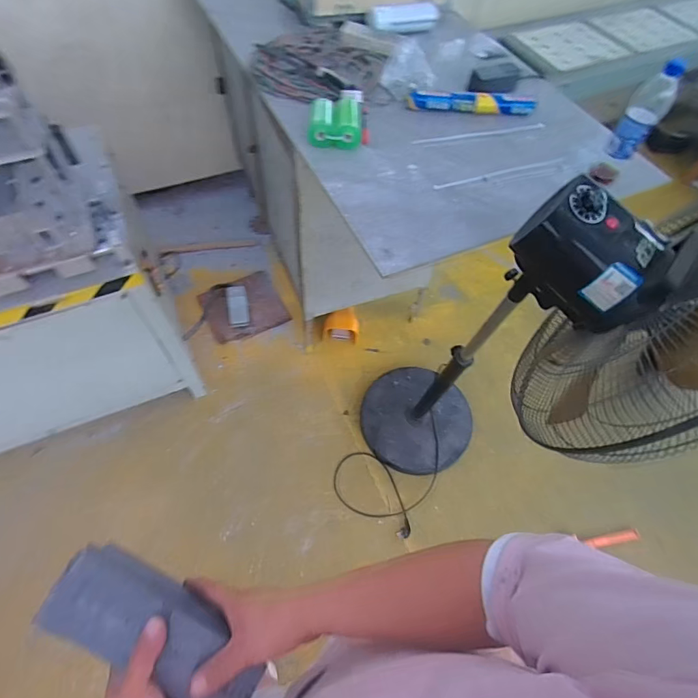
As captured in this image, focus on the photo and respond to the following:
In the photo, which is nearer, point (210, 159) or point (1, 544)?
point (1, 544)

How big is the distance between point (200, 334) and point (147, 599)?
1331 millimetres

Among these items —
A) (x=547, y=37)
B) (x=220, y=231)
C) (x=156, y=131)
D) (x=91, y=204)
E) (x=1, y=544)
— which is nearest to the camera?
(x=91, y=204)

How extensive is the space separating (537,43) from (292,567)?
2030 mm

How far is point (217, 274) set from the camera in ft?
6.114

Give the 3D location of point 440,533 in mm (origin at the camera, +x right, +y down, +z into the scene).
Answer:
(313, 636, 1429)

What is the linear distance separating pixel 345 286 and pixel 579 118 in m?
0.794

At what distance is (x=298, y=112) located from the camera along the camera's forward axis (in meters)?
0.943

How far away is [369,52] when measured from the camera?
3.586ft

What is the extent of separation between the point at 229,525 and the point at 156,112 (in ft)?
5.664

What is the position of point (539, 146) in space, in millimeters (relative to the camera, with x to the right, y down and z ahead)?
(453, -482, 1007)

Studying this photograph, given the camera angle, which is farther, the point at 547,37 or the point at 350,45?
the point at 547,37

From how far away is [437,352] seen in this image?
1844 mm

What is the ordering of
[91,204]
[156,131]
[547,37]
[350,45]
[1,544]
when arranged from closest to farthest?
1. [91,204]
2. [350,45]
3. [1,544]
4. [547,37]
5. [156,131]

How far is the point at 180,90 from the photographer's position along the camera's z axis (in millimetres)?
1818

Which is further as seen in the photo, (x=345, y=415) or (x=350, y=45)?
(x=345, y=415)

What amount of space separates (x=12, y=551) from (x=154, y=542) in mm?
465

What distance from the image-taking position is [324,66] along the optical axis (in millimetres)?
1066

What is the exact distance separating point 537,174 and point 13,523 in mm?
1850

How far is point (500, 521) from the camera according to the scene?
143.3 centimetres

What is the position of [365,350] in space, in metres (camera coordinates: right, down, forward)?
(0.070, 0.007, 1.809)

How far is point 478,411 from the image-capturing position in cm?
164.5

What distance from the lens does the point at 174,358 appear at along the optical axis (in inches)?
54.27
